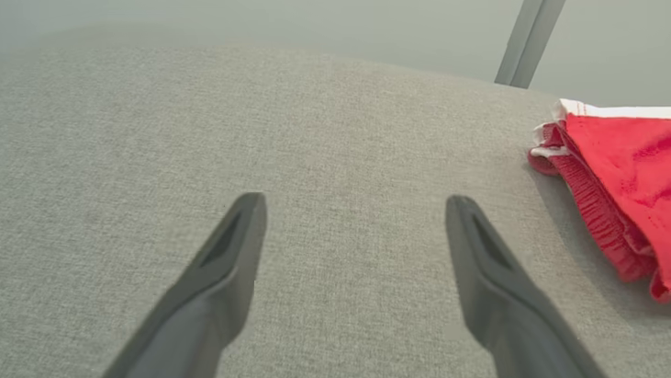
For this image, determine the depth of pixel (444, 136). I need it in centimetres. Digits only.
=> 35.8
For this image, determine the depth of pixel (528, 369). I need it in centimetres. Digits only.
=> 6.6
For this image, determine the depth of pixel (665, 211). I need it in centimetres. Digits only.
=> 23.9
For this image, determine the depth of pixel (24, 224). I need it in centimetres. Digits only.
=> 23.4
For this image, determine the depth of pixel (349, 264). I need it in centimetres. Digits only.
=> 24.2
